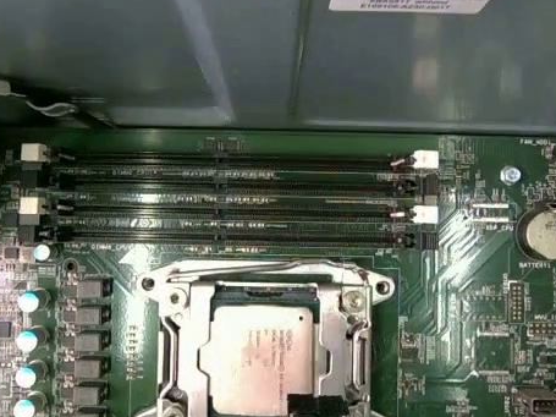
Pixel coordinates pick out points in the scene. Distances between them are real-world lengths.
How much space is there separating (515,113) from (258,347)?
128 mm

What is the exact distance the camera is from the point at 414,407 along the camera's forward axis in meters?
0.192

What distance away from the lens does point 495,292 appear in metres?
0.195

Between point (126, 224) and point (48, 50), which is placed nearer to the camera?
point (48, 50)

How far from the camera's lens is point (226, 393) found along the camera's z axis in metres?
0.185

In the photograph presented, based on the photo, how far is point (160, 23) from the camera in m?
0.111

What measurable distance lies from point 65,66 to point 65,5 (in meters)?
0.043

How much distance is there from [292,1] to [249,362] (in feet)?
0.445

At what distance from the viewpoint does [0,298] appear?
7.61 inches

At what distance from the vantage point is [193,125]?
0.199m

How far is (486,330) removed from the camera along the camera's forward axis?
0.636 ft

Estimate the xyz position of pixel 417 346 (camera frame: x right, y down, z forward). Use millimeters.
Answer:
(56, 55, 193)

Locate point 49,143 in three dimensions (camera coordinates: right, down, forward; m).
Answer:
(-0.093, -0.026, 0.197)

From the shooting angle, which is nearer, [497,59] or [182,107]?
[497,59]

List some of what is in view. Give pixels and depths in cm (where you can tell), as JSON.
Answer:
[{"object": "cpu cover", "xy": [350, 325], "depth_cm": 18.7}, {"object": "coin battery", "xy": [549, 234], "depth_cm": 19.0}, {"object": "thin wire lever", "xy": [256, 267]}, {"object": "green motherboard", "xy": [463, 339], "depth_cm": 19.4}]

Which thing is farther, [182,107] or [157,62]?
[182,107]

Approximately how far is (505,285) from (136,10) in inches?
6.67

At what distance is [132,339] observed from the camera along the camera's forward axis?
19.3cm
